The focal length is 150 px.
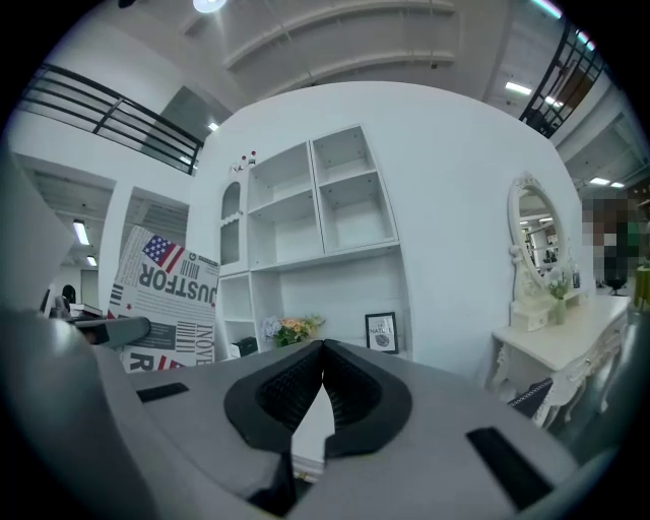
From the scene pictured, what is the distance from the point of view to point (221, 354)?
112.1cm

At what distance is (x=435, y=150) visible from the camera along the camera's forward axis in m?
0.702

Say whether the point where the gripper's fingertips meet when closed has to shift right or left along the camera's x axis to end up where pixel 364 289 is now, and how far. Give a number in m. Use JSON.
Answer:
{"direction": "right", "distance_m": 0.207}

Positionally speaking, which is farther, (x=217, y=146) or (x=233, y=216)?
(x=217, y=146)

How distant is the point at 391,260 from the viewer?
751 millimetres

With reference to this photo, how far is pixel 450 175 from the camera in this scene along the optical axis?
2.206 ft

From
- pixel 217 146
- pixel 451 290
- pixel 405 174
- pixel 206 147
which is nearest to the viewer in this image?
pixel 451 290

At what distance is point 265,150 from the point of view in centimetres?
111.6

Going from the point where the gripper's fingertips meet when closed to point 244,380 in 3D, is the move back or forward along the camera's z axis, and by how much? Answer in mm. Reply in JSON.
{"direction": "back", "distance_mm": 54}

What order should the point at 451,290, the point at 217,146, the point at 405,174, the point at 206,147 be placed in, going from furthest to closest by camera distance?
the point at 206,147 → the point at 217,146 → the point at 405,174 → the point at 451,290

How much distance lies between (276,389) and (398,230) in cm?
57.6

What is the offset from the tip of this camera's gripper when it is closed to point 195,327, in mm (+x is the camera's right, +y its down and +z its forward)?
(-211, 55, 95)

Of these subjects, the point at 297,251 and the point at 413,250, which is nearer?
the point at 413,250

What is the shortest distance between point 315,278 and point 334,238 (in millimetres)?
269

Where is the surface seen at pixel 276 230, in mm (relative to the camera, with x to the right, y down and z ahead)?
(-328, -221, 992)

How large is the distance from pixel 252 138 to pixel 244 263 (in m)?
1.391

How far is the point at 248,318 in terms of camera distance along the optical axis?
2.432 ft

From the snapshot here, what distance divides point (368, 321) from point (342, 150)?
37.57 inches

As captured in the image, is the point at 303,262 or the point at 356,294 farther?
the point at 356,294

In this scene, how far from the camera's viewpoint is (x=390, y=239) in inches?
20.94

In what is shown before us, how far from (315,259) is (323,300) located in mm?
311

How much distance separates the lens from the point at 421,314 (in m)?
0.684

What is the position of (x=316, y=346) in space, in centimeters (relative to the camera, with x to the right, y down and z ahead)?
(-0.6, 5.8, 9.9)

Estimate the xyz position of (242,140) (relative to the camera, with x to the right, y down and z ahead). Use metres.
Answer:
(-0.898, -1.319, 1.280)

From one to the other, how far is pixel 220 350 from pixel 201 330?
4.464 feet

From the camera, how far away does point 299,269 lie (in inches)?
36.05

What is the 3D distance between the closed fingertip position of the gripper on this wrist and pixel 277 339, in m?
0.729
